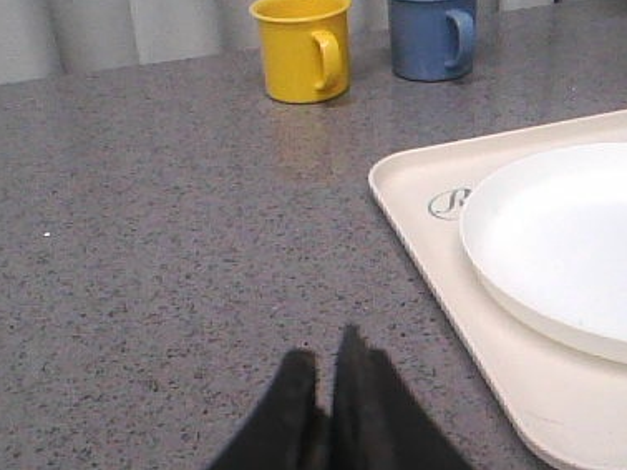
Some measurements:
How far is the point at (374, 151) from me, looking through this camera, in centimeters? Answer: about 54.7 cm
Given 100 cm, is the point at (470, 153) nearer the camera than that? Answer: yes
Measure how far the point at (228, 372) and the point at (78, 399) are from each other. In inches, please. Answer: about 2.5 in
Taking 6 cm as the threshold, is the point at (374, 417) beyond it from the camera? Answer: yes
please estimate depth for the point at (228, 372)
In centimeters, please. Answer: about 36.3 cm
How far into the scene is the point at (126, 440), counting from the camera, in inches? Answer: about 13.1 in
